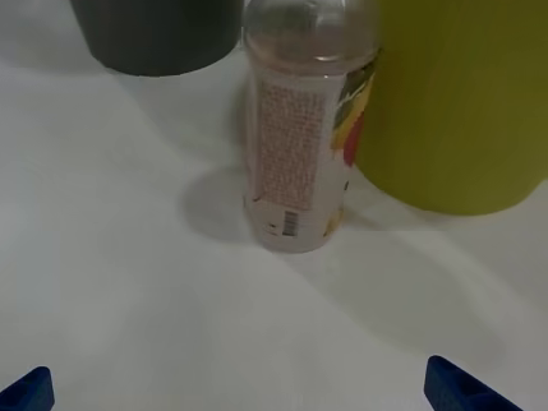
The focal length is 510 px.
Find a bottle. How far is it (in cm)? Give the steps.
Pixel: (308, 64)
Edge pixels: (248, 60), (375, 57)
Size in pixels = √((375 − 248)² + (60 − 57)²) = 127 px
Physical size ≈ 5.8 cm
Depth = focal length × physical size / size in pixels = 510 × 5.8 / 127 = 23.3 cm
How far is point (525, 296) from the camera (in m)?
0.315
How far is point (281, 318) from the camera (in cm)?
30.7
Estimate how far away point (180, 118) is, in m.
0.421
